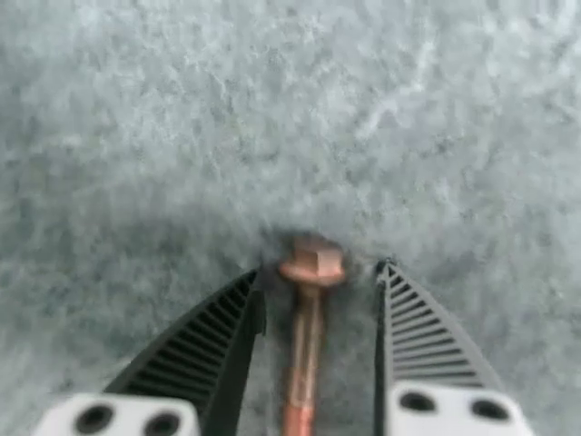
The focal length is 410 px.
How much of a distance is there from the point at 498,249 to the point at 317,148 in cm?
6.2

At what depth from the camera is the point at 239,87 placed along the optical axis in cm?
11.9

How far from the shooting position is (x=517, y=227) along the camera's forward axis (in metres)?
0.12

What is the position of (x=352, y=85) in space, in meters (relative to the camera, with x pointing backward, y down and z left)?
(-0.119, -0.038, -0.018)

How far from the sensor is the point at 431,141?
12.0 centimetres

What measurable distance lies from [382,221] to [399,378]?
0.05 m

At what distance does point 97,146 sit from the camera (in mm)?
121

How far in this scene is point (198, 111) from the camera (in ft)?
0.39

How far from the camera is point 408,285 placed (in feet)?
0.37

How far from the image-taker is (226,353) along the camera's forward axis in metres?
0.09

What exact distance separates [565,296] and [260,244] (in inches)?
3.67

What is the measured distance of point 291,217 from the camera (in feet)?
0.40

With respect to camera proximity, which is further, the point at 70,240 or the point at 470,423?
the point at 70,240

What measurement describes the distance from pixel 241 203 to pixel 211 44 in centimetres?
4.6

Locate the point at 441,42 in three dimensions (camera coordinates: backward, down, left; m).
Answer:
(-0.118, -0.050, -0.043)

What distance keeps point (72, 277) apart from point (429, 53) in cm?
12.5

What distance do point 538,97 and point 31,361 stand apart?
172 millimetres

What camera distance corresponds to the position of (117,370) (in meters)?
0.13

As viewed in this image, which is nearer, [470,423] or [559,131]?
[470,423]

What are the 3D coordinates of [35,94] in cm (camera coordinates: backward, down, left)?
(-12.0, -3.6, 7.4)
